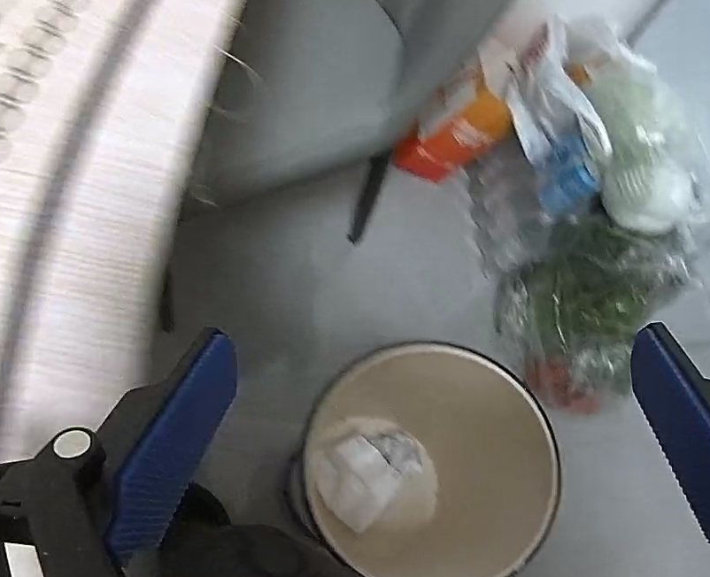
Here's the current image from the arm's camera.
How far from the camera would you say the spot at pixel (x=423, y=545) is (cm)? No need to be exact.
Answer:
About 60cm.
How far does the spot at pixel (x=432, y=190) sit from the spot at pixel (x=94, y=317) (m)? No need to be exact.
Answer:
About 1.04m, straight-line.
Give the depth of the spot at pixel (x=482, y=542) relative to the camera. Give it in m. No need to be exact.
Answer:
0.52m from the camera.
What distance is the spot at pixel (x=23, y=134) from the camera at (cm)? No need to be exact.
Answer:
Close to 14cm.
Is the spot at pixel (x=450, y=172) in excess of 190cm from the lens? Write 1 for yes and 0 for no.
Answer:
0
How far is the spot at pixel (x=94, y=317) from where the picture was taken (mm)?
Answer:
Depth: 130mm.
